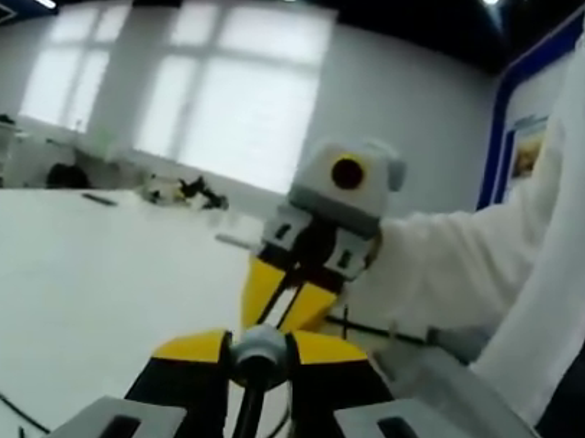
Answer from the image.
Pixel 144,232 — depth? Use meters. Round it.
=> I'd estimate 1.02 meters.
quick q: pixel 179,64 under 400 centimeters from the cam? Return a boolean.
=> true
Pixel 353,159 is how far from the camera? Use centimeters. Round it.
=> Roughly 22 centimeters from the viewpoint.
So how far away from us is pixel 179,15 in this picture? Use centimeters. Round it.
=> Its depth is about 240 centimeters.
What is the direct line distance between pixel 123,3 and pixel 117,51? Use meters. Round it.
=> The distance is about 0.67 meters.
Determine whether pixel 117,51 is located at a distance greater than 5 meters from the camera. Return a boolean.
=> false
